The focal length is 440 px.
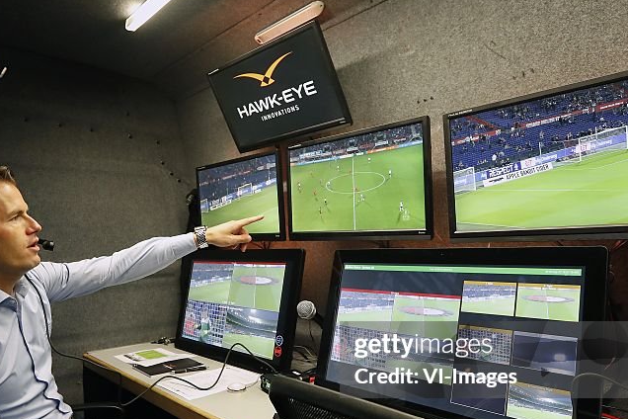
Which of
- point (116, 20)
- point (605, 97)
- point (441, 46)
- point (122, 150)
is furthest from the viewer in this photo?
point (122, 150)

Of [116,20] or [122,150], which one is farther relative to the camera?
[122,150]

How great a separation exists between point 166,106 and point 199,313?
1.48 metres

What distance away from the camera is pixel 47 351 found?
51.0 inches

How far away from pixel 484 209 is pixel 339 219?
1.72ft

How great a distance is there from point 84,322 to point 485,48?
87.6 inches

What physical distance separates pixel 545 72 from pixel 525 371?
0.89 metres

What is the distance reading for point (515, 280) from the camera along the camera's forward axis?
120 cm

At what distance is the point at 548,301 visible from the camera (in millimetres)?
1138

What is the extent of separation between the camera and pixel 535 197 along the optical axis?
1266 millimetres

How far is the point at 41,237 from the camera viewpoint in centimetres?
212

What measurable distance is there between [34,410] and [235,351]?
2.56ft

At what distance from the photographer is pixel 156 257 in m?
1.79

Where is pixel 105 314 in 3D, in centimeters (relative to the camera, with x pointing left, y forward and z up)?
(119, 230, -60)

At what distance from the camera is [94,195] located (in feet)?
7.74

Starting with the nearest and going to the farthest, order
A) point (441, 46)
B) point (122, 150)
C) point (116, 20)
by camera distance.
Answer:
point (441, 46), point (116, 20), point (122, 150)

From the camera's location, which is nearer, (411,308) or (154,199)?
(411,308)

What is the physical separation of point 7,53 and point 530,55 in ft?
7.85

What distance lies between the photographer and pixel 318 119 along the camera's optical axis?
1834 millimetres

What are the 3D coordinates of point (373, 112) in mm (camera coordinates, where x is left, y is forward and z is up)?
(-225, 1901, 389)

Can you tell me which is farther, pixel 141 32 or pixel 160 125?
pixel 160 125

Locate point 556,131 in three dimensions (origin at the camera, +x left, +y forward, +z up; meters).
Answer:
(-0.59, 1.24, 0.19)

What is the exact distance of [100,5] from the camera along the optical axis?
1.89 m
